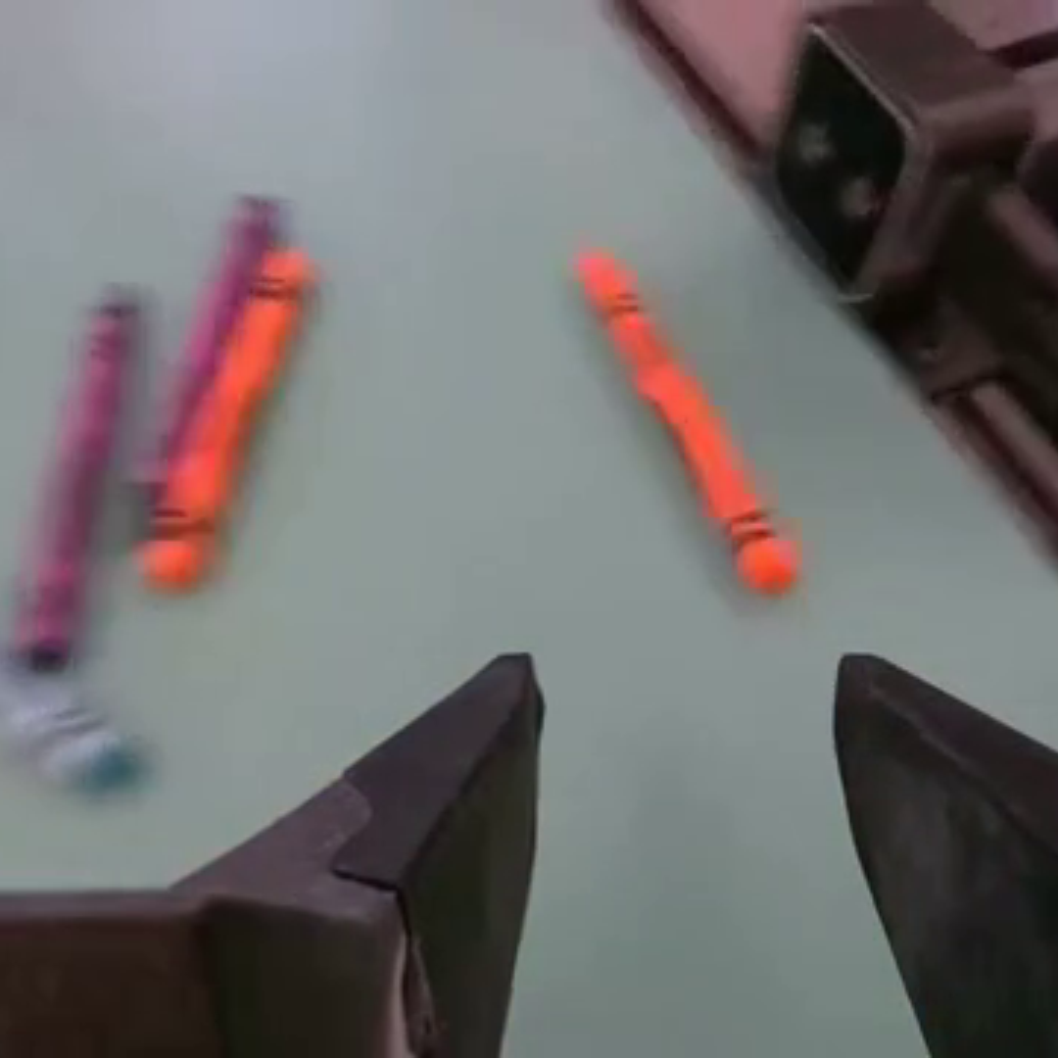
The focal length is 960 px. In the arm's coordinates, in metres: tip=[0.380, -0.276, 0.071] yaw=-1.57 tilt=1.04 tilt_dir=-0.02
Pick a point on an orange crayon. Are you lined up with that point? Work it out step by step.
Orange crayon: pixel (665, 383)
Spot straight below the gripper: (656, 871)
Error right in the picture ≈ 0.005 m
Error up in the picture ≈ 0.093 m
Picture right, in the arm's axes = (cos(yaw), sin(yaw)) = (cos(-1.57), sin(-1.57)) = (0.001, -1.000)
Picture up, in the arm's axes = (-sin(yaw), cos(yaw)) = (1.000, 0.001)
Move = error right × picture right + error up × picture up = 0.005 × (0.001, -1.000) + 0.093 × (1.000, 0.001) = (0.093, -0.005) m
Target = tip + move = (0.380, -0.276) + (0.093, -0.005) = (0.473, -0.281) m
Distance to move = √(0.093² + (-0.005)²) = 0.093 m
Lined up (within 0.02 m)? 0.093 ≥ 0.02, so no
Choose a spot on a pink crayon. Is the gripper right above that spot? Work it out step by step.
Pink crayon: pixel (92, 412)
Spot straight below the gripper: (656, 871)
Error right in the picture ≈ -0.110 m
Error up in the picture ≈ 0.085 m
Picture right, in the arm's axes = (cos(yaw), sin(yaw)) = (cos(-1.57), sin(-1.57)) = (0.001, -1.000)
Picture up, in the arm's axes = (-sin(yaw), cos(yaw)) = (1.000, 0.001)
Move = error right × picture right + error up × picture up = -0.110 × (0.001, -1.000) + 0.085 × (1.000, 0.001) = (0.085, 0.110) m
Target = tip + move = (0.380, -0.276) + (0.085, 0.110) = (0.465, -0.166) m
Distance to move = √(0.085² + 0.110²) = 0.139 m
Lined up (within 0.02 m)? 0.139 ≥ 0.02, so no
